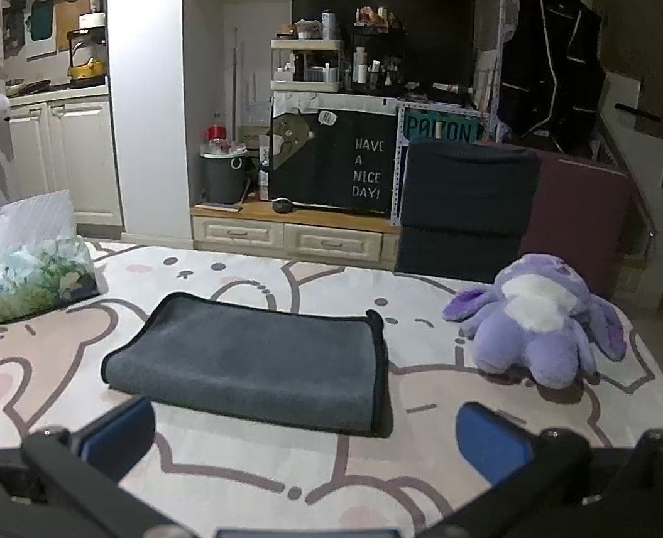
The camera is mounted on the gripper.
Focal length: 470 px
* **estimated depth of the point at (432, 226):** 1.328 m
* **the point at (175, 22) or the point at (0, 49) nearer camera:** The point at (0, 49)
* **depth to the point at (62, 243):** 0.602 m
